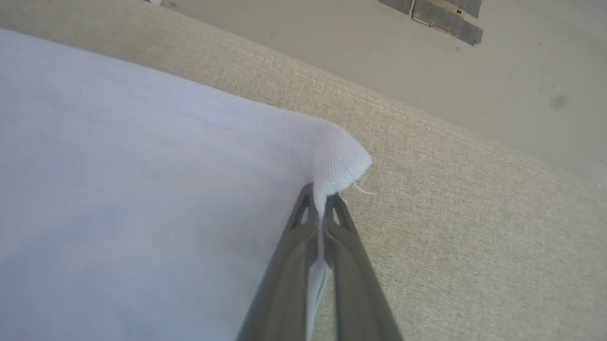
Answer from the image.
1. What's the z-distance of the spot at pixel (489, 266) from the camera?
161 mm
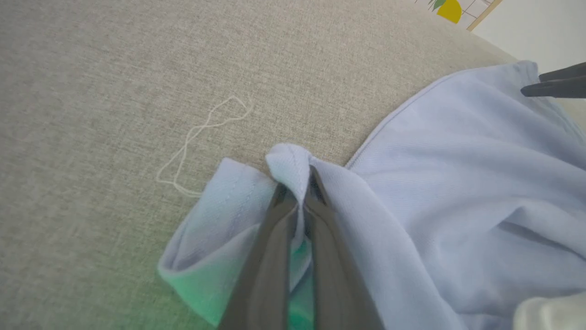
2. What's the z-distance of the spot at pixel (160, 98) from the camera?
114 mm
